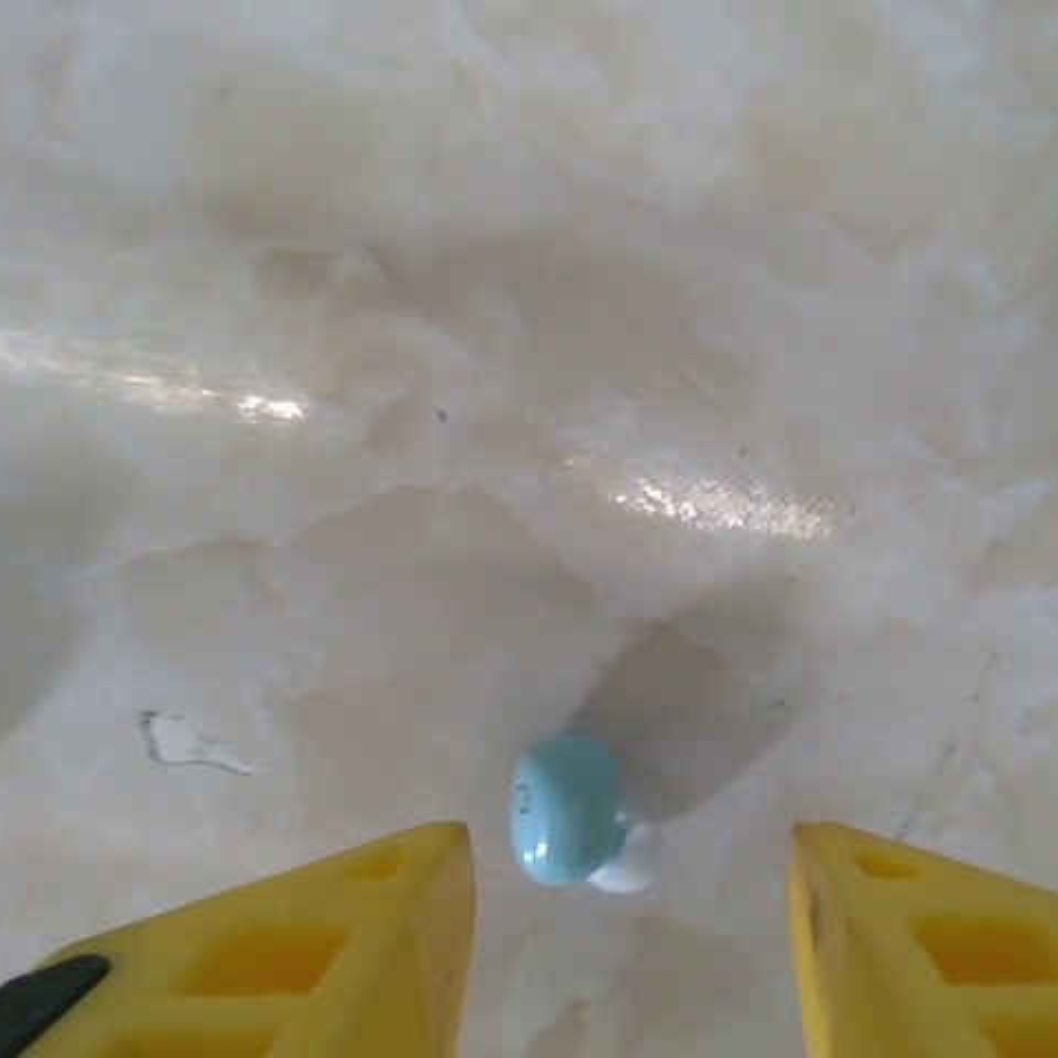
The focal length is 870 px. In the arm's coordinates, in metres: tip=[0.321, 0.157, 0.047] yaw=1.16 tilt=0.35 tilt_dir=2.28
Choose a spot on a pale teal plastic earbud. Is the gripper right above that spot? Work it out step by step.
Pale teal plastic earbud: at (569, 825)
Spot straight below the gripper: (598, 759)
Offset right in the image ≈ -0.004 m
Offset up in the image ≈ -0.007 m
Image right, in the arm's axes = (cos(yaw), sin(yaw)) = (cos(1.16), sin(1.16)) = (0.399, 0.917)
Image up, in the arm's axes = (-sin(yaw), cos(yaw)) = (-0.917, 0.399)
Move = offset right × image right + offset up × image up = -0.004 × (0.399, 0.917) + (-0.007) × (-0.917, 0.399) = (0.005, -0.006) m
Goal = tip + move = (0.321, 0.157) + (0.005, -0.006) = (0.326, 0.151) m
Length of the move = √(0.005² + (-0.006)²) = 0.008 m
Lined up (within 0.02 m)? 0.008 < 0.02, so yes
